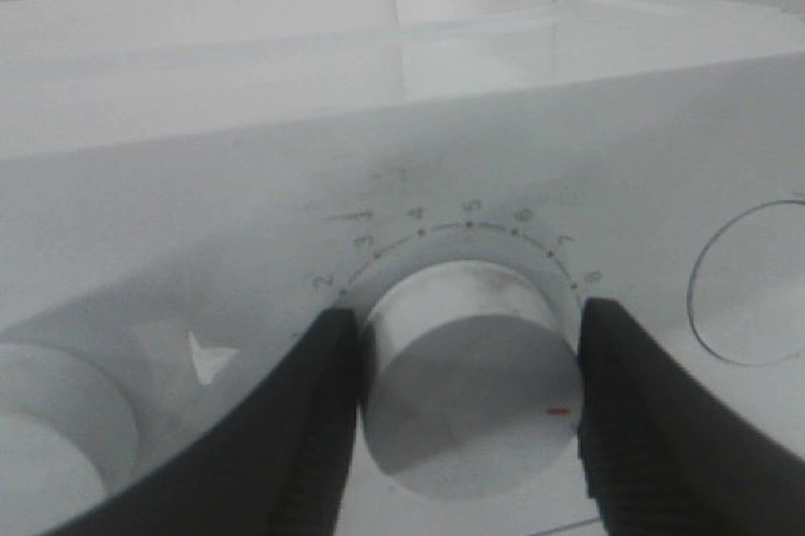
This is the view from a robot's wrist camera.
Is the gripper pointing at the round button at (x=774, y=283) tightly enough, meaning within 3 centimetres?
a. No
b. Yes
a.
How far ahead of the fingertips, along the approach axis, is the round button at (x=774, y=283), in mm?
20 millimetres
